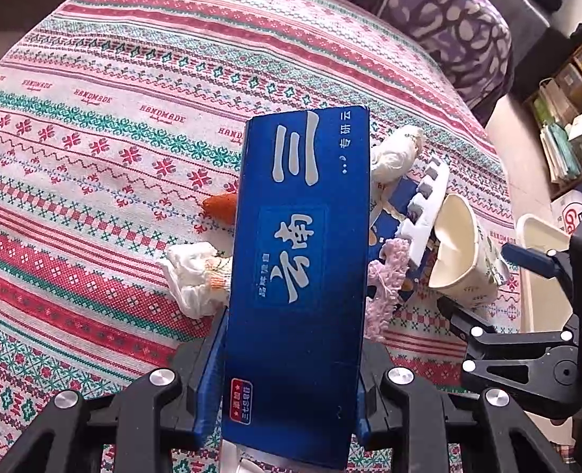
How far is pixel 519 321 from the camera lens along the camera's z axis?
0.872 ft

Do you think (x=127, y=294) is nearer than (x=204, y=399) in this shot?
No

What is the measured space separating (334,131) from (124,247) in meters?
0.164

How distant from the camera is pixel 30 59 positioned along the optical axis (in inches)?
8.67

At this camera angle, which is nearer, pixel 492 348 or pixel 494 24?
pixel 492 348

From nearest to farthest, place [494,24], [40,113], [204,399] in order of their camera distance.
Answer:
[204,399], [40,113], [494,24]

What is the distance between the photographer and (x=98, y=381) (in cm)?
16.0

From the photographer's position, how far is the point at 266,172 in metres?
0.098

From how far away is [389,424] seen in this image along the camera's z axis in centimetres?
6.6

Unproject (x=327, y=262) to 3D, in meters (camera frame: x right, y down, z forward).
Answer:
(0.010, 0.007, 0.089)

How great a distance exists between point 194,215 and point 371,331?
0.141 metres

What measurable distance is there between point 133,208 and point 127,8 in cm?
27.1

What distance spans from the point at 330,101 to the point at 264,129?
227mm

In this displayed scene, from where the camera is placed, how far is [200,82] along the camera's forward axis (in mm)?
263

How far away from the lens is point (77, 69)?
0.761ft

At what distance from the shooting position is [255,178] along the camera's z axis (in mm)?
99

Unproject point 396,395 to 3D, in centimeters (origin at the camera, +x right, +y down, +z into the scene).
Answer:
(2.7, 4.0, 7.3)

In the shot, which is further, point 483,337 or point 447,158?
point 447,158

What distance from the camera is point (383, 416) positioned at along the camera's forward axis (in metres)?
0.069

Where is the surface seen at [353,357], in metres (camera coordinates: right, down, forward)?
(0.017, 0.033, 0.084)

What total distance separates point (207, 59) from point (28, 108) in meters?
0.178

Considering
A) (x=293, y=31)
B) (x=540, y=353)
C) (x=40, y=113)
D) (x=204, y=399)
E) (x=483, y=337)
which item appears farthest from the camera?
(x=293, y=31)

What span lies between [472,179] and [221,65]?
28.9cm
